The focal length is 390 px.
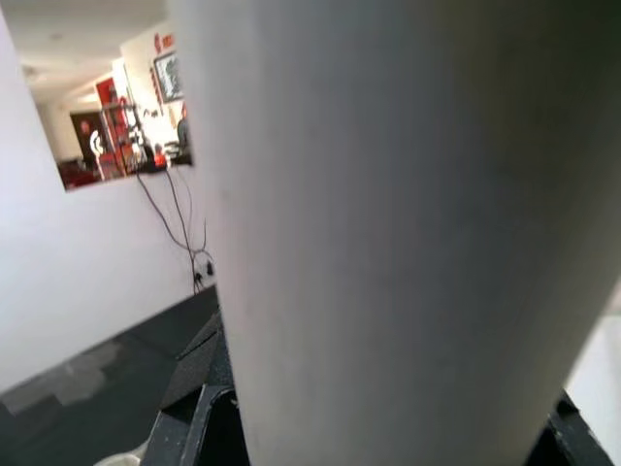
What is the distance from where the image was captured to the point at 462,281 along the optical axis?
4.5cm

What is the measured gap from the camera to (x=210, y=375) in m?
0.068

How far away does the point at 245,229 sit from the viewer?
0.048 m

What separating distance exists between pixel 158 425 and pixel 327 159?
0.169ft

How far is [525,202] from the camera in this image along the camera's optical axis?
42mm

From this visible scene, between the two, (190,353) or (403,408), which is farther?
(190,353)

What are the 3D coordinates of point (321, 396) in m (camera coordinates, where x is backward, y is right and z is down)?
(-0.055, 0.002, 0.023)

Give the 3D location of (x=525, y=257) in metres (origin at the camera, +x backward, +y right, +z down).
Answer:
(-0.045, 0.025, 0.003)

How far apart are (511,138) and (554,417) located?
0.164 feet

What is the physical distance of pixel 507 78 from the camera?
0.125 ft

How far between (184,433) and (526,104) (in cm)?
6.4

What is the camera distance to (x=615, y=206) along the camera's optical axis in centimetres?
4.6

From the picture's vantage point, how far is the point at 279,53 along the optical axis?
0.124 ft

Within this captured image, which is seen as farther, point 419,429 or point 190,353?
point 190,353

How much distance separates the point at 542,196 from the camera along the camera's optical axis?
0.042 metres

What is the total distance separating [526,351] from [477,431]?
1.5 cm

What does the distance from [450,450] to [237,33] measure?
0.204ft

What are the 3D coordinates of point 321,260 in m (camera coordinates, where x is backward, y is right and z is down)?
(-0.046, 0.001, 0.004)

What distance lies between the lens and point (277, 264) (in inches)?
1.88

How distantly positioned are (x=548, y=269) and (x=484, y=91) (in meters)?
0.023

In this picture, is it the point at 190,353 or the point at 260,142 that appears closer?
the point at 260,142
